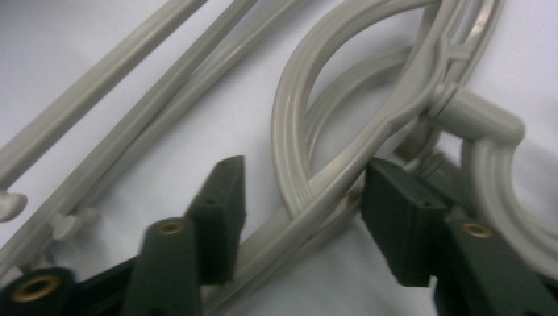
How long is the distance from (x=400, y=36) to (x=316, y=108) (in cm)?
6.8

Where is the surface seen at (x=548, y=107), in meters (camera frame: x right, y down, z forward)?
(0.123, -0.023, 0.130)

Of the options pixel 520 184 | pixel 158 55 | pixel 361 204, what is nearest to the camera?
pixel 361 204

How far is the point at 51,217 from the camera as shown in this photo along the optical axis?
118 millimetres

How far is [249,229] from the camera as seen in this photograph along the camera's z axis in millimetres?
123

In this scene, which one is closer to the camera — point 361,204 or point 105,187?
point 361,204

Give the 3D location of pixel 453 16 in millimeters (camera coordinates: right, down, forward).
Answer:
(59, -47, 95)

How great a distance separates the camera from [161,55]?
0.533 ft

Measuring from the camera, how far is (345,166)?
0.275ft

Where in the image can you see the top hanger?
[341,178]

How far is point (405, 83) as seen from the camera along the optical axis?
8.9cm

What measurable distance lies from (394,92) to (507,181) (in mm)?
42

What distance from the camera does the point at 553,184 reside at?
118mm

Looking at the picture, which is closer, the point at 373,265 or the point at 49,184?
the point at 373,265

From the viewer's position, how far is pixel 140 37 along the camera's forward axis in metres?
0.108

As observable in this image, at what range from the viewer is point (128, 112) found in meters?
0.139

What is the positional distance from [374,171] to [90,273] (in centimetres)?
12.3

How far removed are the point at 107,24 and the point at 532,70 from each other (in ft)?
0.771
